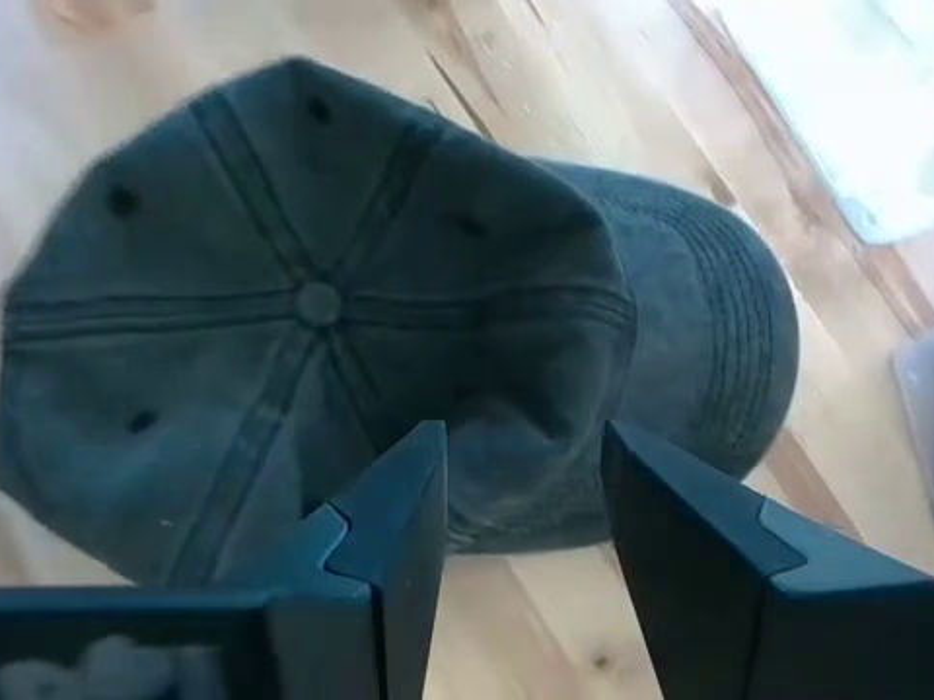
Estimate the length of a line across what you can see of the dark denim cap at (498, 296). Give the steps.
True size ≈ 24.2 cm
Endpoints: (2, 347), (776, 268)
Apparent size = √((776 - 2)² + (347 - 268)²) = 778 px
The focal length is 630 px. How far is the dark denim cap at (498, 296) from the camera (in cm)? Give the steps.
Depth = focal length · true size / apparent size = 630 · 24.2 / 778 = 19.6 cm
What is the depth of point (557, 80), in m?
0.279
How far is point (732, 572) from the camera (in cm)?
6.6
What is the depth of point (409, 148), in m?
0.189
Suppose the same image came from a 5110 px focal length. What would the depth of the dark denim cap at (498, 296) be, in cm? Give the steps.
Depth = focal length · true size / apparent size = 5110 · 24.2 / 778 = 158.9 cm
